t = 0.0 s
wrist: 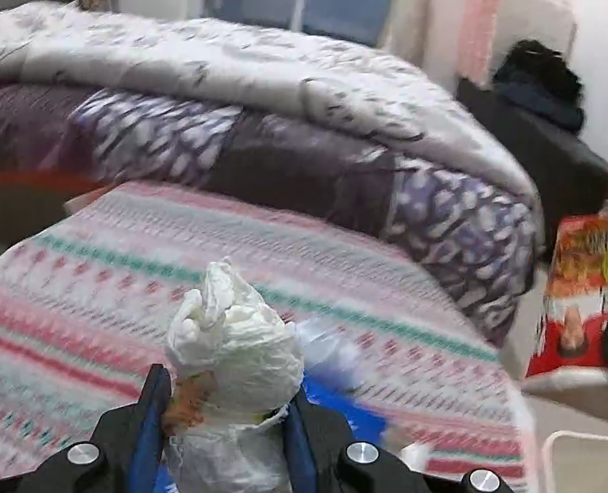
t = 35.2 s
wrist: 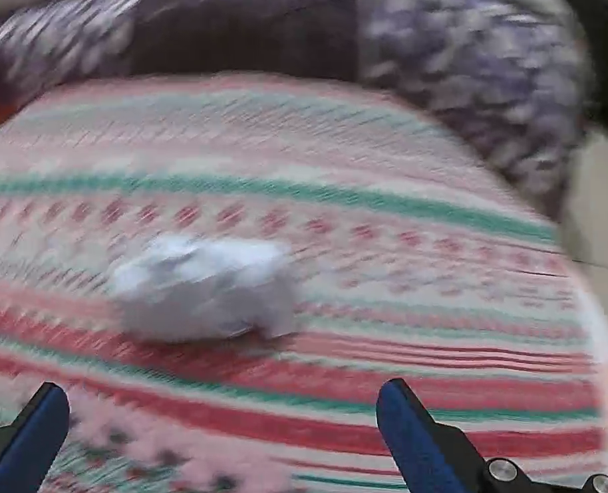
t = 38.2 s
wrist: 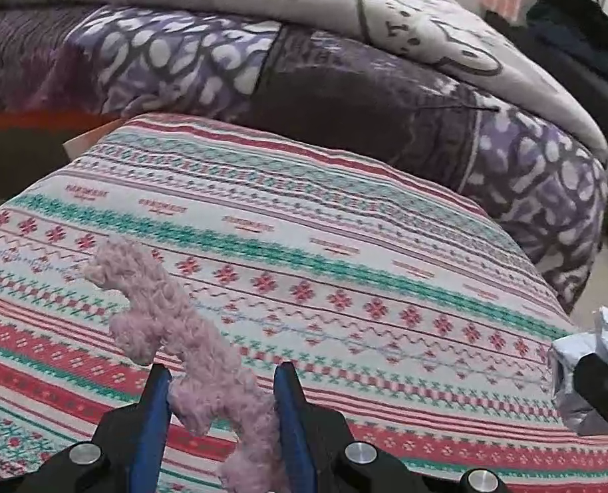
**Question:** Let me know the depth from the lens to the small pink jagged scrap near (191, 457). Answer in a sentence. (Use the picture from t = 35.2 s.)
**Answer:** That's 16.5cm.

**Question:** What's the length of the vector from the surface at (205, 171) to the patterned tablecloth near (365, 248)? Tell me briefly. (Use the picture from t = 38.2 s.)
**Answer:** About 16.3cm apart.

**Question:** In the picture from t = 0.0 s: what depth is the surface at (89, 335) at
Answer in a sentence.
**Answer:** The depth is 33.4cm.

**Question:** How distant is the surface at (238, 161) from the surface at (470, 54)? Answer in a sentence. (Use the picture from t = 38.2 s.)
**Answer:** It comes to 35.8cm.

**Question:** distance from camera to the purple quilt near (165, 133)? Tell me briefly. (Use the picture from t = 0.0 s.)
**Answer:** 58.6cm, roughly.

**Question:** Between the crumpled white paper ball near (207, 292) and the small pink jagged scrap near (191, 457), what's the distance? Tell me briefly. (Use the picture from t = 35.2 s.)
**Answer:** About 7.8cm.

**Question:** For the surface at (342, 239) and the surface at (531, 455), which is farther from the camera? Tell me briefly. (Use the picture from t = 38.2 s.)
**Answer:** The surface at (342, 239), I'd say.

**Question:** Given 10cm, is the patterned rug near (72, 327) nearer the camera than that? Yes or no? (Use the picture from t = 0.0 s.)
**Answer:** No

